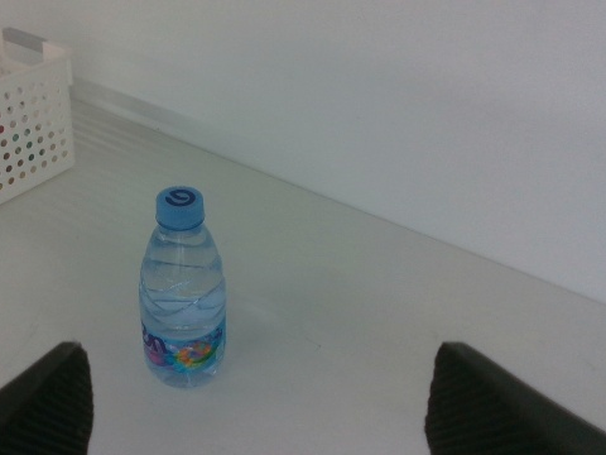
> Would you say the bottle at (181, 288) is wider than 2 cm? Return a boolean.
True
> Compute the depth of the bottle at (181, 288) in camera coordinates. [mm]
385 mm.
